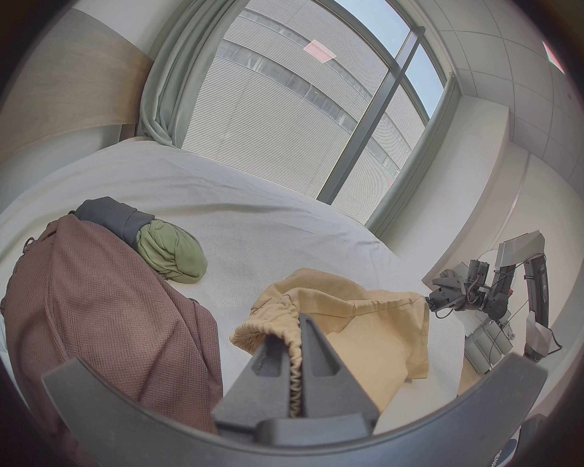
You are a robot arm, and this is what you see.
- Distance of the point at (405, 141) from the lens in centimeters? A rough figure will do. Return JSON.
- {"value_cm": 139}
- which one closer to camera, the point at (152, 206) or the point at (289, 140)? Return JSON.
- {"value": "point at (152, 206)"}
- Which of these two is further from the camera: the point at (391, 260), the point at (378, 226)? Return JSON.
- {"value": "point at (378, 226)"}
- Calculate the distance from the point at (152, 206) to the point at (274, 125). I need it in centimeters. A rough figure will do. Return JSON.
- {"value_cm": 106}
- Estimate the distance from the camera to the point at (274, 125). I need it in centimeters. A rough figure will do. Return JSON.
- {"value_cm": 102}
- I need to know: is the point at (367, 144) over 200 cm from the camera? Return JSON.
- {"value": false}
